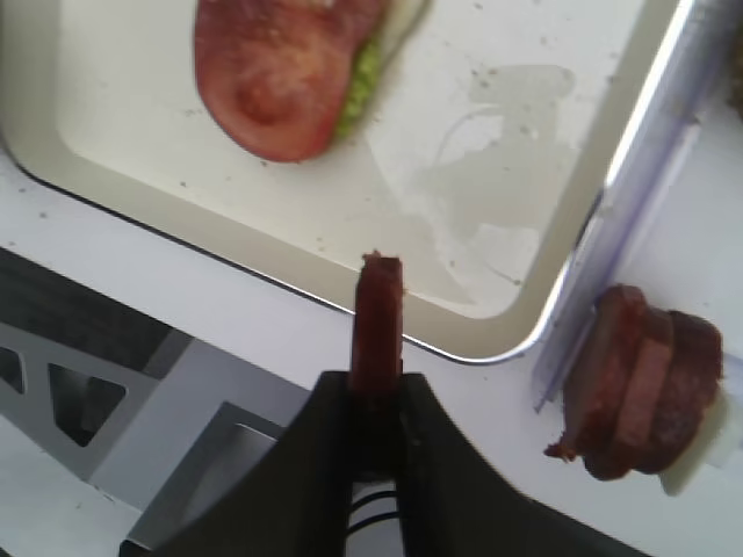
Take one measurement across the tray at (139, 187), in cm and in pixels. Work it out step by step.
Physical span ~ 24.2 cm
Edge pixels: (42, 179), (604, 179)
Span in pixels = 604 - 42 = 562 px
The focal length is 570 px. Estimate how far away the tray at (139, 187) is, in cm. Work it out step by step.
Distance from the camera = focal length * physical span / span in pixels = 570 * 24.2 / 562 = 24.5 cm
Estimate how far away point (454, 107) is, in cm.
22.8
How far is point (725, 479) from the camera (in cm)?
24.3
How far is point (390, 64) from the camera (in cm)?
22.9
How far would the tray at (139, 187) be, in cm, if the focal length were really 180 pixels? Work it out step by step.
Distance from the camera = focal length * physical span / span in pixels = 180 * 24.2 / 562 = 7.8 cm
